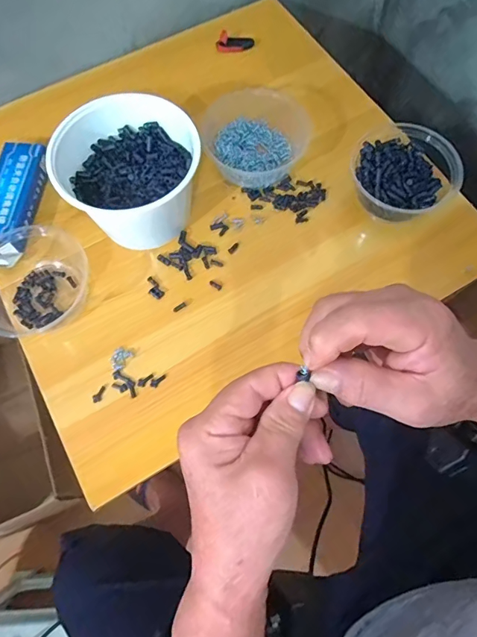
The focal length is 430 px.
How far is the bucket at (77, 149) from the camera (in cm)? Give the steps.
Endpoints: (131, 93), (131, 250)
Physical size ~ 19.2 cm
Apparent size = 250 - 93 = 157 px
Distance = focal length * physical size / apparent size = 430 * 19.2 / 157 = 52.6 cm
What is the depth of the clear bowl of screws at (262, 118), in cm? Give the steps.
Endpoints: (200, 134), (310, 134)
Physical size ~ 15.0 cm
Apparent size = 310 - 200 = 110 px
Distance = focal length * physical size / apparent size = 430 * 15.0 / 110 = 58.6 cm
